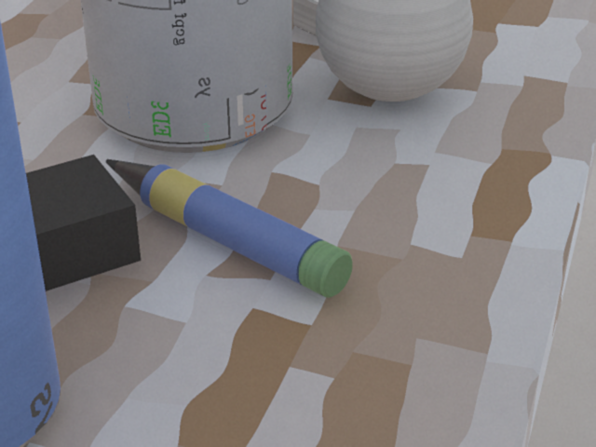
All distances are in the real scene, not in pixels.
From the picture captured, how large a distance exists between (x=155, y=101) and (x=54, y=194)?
2.48 inches

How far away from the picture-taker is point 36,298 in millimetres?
296

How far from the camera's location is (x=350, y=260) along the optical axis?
36.3cm

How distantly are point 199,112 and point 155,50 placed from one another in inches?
1.11

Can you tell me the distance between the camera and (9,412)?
0.978 ft

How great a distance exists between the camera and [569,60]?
0.497 metres

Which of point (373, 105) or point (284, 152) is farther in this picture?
point (373, 105)

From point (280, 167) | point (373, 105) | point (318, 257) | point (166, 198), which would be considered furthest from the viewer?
point (373, 105)

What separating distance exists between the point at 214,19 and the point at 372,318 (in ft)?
0.397

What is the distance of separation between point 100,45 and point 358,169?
4.09 inches

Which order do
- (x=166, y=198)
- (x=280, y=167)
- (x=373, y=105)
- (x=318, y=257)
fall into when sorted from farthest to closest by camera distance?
(x=373, y=105) → (x=280, y=167) → (x=166, y=198) → (x=318, y=257)

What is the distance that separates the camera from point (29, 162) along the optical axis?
0.432 meters

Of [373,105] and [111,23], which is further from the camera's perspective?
[373,105]

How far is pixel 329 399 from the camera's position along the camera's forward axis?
32.7 centimetres

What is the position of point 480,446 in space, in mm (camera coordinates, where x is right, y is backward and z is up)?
(49, -311, -60)

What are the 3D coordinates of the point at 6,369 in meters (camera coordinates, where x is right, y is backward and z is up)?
(-0.073, -0.291, -0.036)

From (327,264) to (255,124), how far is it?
0.317 feet

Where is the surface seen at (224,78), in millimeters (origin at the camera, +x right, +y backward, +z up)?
(-26, -416, 52)

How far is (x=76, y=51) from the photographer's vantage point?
0.508 meters

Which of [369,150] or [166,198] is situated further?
[369,150]

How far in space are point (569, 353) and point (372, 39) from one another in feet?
3.279

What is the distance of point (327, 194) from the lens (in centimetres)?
41.3

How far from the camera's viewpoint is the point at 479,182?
0.418m
